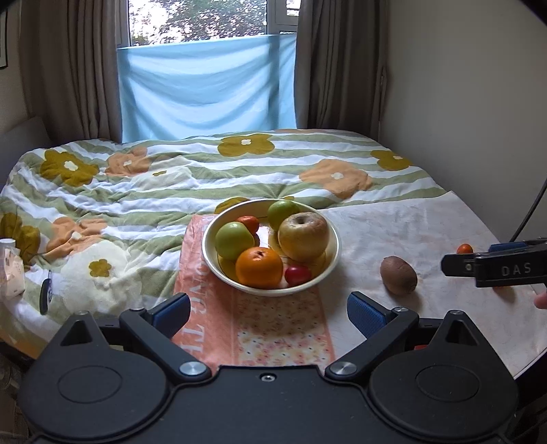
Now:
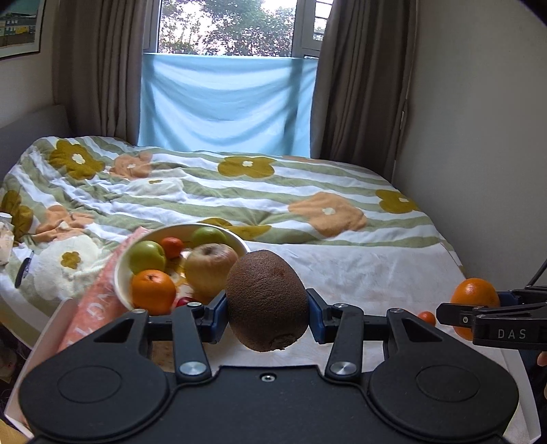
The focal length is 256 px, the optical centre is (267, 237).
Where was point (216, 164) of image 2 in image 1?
[215, 147]
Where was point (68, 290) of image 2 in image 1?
[107, 300]
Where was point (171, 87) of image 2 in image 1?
[151, 79]
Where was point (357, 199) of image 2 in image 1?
[357, 162]
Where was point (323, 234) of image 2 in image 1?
[340, 197]
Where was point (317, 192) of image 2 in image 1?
[320, 159]
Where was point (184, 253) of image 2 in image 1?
[259, 229]
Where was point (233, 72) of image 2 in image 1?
[212, 56]
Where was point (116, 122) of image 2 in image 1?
[98, 123]
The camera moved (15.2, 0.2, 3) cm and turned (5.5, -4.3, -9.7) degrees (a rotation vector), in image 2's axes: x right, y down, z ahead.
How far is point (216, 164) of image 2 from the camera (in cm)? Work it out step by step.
Same point in image 1: (215, 147)
Lens distortion: too large to triangulate
Depth by eye ≈ 117.3 cm
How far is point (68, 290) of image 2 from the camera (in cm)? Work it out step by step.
Same point in image 1: (107, 300)
Lens distortion: too large to triangulate
Depth by eye ≈ 52.3 cm
